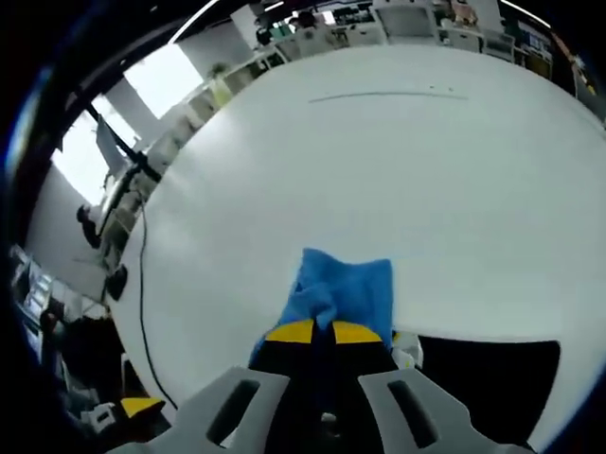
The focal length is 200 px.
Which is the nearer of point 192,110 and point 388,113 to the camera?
point 388,113

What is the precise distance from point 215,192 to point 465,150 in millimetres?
336

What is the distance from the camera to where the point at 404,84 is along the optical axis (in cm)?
26.6

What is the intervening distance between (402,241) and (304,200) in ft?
0.337

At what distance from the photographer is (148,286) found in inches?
9.38

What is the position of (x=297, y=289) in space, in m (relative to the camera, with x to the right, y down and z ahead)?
(-0.009, 0.036, 0.119)

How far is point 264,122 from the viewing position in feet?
1.118

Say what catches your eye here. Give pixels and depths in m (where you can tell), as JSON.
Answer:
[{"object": "mirror", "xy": [493, 379]}, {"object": "cloth", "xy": [346, 284], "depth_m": 0.113}]

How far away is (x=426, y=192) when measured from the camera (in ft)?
0.508

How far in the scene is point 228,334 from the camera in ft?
0.504

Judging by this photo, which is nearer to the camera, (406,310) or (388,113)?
(406,310)

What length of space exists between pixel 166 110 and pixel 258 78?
4.099m

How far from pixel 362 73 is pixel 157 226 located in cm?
55.8

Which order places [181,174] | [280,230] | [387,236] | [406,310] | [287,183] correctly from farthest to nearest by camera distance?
[181,174], [287,183], [280,230], [387,236], [406,310]

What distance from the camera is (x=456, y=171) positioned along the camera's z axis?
0.499 ft

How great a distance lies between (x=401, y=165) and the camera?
178mm

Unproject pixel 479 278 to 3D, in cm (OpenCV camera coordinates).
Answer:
(12.2, 3.4, 10.6)

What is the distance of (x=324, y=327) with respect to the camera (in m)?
0.098
